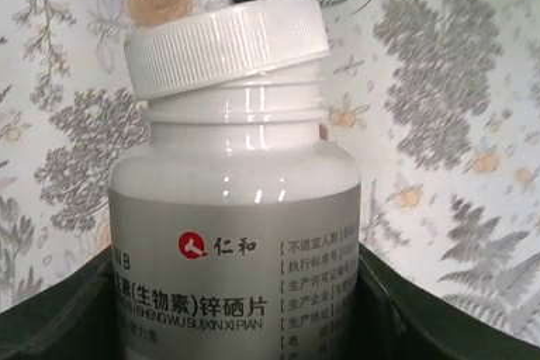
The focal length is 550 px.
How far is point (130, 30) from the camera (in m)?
0.33
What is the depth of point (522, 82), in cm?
36.4
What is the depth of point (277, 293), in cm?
9.3
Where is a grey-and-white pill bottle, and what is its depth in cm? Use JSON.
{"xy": [235, 206], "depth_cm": 8.9}
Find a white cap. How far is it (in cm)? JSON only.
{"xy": [245, 40], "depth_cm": 9.0}
